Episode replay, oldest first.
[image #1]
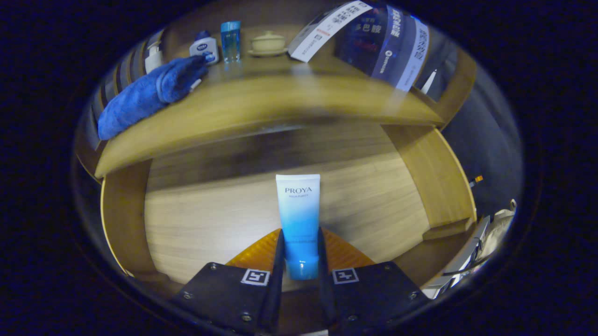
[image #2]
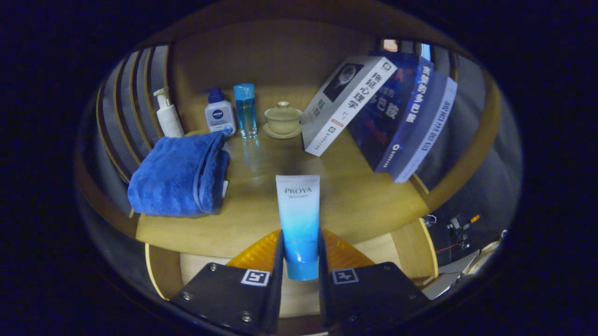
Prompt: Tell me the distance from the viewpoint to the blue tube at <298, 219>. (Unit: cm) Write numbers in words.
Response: Twelve centimetres

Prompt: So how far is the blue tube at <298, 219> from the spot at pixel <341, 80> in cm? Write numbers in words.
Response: Twenty-eight centimetres

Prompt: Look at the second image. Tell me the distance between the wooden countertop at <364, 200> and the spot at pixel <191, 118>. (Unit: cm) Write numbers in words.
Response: Forty-six centimetres

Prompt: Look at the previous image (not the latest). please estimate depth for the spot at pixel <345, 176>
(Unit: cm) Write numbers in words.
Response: Twenty-two centimetres

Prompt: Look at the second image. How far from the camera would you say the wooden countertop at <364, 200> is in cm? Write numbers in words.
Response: Twenty-two centimetres

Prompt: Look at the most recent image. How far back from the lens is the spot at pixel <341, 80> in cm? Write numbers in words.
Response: Twenty-four centimetres

